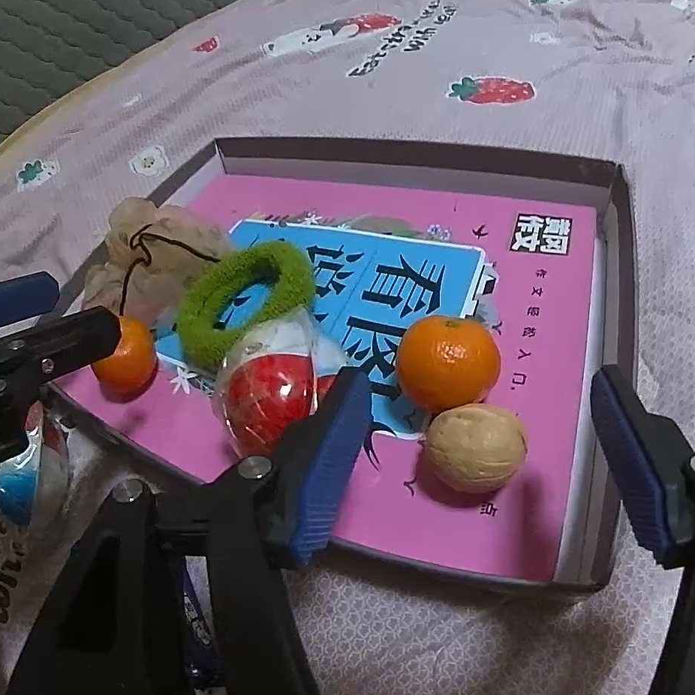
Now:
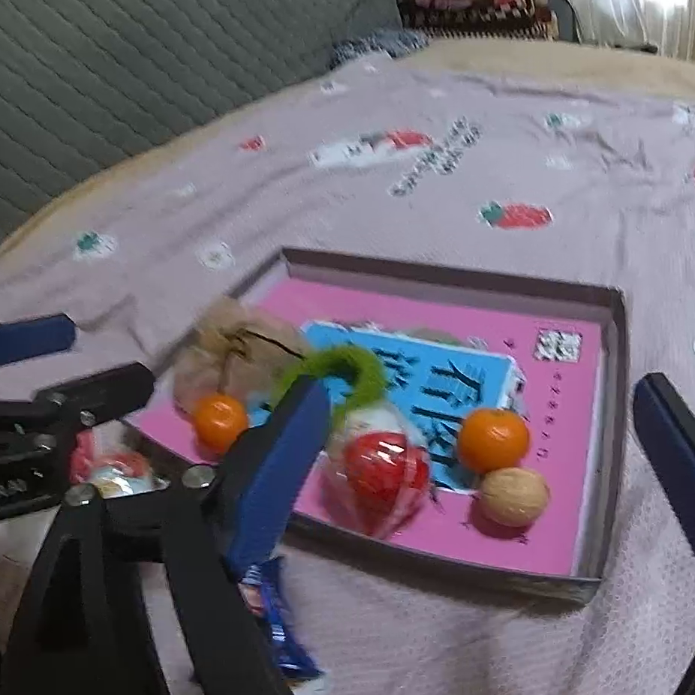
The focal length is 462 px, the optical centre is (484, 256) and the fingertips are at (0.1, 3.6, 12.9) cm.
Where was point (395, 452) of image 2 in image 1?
[289, 384]
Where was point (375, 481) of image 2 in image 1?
[265, 428]
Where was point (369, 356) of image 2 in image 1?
[296, 255]
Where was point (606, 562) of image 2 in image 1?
[614, 540]
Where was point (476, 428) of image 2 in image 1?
[420, 346]
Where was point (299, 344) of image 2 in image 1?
[215, 245]
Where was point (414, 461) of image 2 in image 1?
[315, 396]
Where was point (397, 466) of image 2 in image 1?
[291, 405]
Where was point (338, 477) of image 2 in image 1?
[222, 424]
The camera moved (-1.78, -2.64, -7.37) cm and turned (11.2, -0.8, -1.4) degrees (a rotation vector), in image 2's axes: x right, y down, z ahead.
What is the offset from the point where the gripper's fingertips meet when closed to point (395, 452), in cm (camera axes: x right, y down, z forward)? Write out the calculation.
In image 1: (289, 384)
Lens distortion: noticeable, but triangulation still works here
Without the rotation = (289, 384) rotated by (-11.2, 0.8, 1.4) degrees = (277, 482)
Disparity in x = 277 − 395 = -118 px
Pixels from centre = 277 − 484 = -207 px
Depth = (focal length × move right − pixels from centre × move ahead) ÷ disparity = (462 × (-1.78) − (-207) × (-7.37)) ÷ (-118) = (-822.36 − 1525.59) ÷ (-118) = -2347.95 ÷ (-118) = 19.9 cm
Right of the camera ≈ -4.1 cm
Down from the camera ≈ 9.1 cm
From the fingertips = (right, down, depth) − fingertips = (-4.1, 9.1, 19.9) − (0.1, 3.6, 12.9) = (-4.2, 5.5, 7.0) cm
Is that point where the fingertips would close? no
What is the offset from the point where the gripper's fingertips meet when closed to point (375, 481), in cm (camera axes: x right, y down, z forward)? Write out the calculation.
In image 1: (265, 428)
Lens distortion: too large to triangulate
Estimated depth ≈ 18.6 cm
Right of the camera ≈ -4.9 cm
Down from the camera ≈ 10.1 cm
From the fingertips = (right, down, depth) − fingertips = (-4.9, 10.1, 18.6) − (0.1, 3.6, 12.9) = (-5.0, 6.5, 5.7) cm
Is that point where the fingertips would close? no
